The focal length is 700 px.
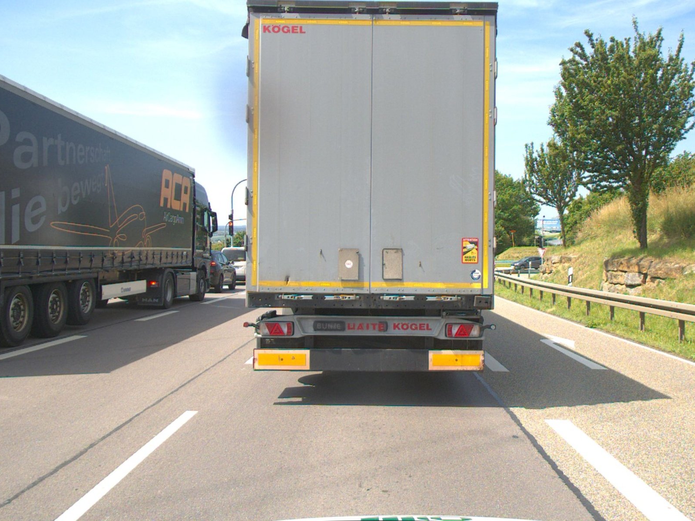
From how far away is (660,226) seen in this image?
25.2 meters

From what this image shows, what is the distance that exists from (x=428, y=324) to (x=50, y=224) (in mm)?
7847

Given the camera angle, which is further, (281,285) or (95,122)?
(95,122)

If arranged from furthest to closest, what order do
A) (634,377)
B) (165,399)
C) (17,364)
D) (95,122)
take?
(95,122)
(17,364)
(634,377)
(165,399)

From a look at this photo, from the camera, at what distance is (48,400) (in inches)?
294

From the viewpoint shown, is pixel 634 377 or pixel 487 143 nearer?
pixel 487 143

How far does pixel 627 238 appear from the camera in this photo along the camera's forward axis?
28.1m

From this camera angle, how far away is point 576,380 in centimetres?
896

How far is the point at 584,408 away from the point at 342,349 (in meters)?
2.75

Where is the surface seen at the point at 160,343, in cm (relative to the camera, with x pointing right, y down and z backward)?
(-323, 137, -1230)

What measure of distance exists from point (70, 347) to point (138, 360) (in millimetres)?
2015

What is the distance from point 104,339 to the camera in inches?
501

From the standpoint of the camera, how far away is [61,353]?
11024 millimetres

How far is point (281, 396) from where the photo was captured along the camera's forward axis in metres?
7.51

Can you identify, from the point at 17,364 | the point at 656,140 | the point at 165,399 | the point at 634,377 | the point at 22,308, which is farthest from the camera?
the point at 656,140

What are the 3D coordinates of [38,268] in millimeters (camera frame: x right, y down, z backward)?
(-5102, 132, -11821)

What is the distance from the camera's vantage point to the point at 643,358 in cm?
1106

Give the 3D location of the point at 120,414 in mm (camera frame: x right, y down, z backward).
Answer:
(-2142, 1396, -6758)

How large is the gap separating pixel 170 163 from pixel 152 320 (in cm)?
468

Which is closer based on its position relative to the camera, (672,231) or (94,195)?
(94,195)

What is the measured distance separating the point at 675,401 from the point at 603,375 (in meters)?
1.66

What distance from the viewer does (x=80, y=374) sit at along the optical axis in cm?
903

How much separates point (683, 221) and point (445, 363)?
19459 mm
